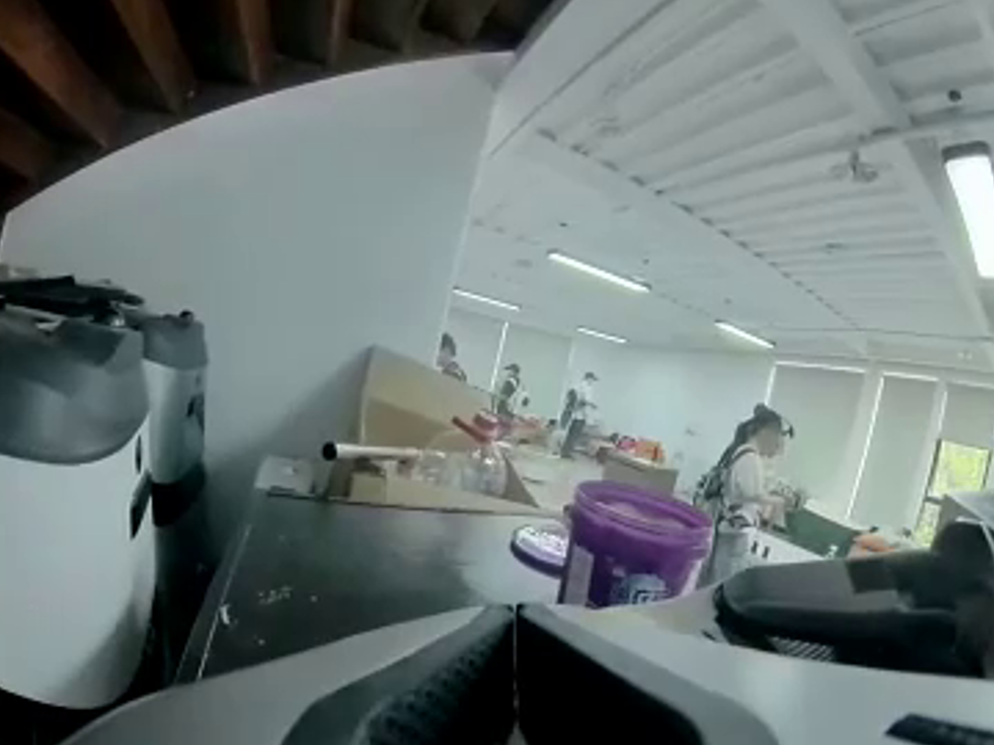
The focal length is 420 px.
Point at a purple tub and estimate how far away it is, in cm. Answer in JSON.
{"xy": [636, 539], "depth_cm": 38.7}
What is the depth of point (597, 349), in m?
5.90
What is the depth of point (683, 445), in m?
5.25
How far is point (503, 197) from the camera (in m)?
3.27
